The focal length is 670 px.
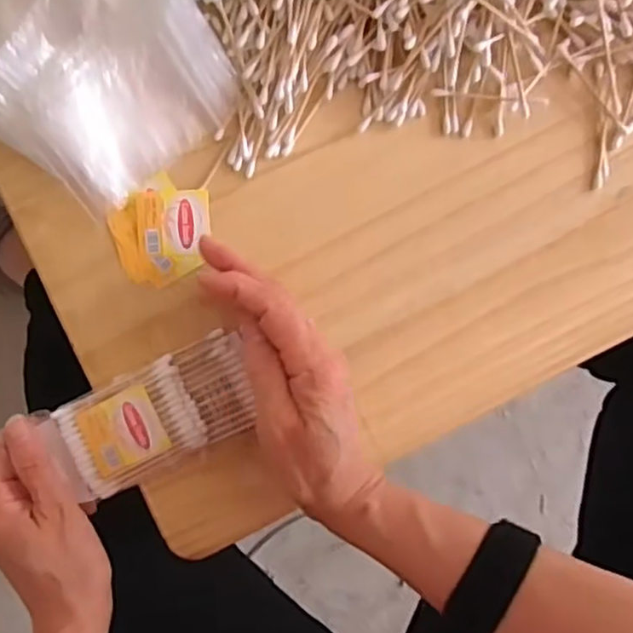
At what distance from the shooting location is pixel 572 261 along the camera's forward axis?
0.450 meters

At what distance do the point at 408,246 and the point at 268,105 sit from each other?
0.396 feet

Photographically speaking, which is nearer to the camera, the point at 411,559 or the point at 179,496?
the point at 411,559

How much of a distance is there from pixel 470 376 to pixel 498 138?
14.7 cm

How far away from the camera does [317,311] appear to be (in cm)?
41.2

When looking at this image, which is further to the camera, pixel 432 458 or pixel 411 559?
pixel 432 458

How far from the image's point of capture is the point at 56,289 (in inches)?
14.59

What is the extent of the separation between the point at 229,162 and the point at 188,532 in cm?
21.9

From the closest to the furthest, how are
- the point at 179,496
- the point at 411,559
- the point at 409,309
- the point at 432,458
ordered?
1. the point at 411,559
2. the point at 179,496
3. the point at 409,309
4. the point at 432,458

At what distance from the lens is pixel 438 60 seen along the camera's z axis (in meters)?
0.417

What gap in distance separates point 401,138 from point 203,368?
186 mm

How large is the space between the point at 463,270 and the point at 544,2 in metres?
0.161

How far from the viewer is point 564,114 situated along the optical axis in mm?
455

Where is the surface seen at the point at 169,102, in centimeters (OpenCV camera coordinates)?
(-8.7, -12.5, 37.8)

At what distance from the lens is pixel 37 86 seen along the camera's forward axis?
34.0cm

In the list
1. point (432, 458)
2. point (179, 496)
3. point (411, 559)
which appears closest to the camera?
point (411, 559)

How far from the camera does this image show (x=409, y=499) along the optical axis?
34.3 cm

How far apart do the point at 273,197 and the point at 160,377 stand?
0.129m

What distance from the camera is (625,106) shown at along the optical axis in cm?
45.8

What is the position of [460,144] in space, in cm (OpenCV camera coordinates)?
(8.3, -10.6, 43.5)

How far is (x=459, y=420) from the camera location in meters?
0.427

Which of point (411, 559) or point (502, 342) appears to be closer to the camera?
point (411, 559)

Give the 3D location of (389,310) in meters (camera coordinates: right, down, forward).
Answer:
(0.040, -0.004, 0.424)
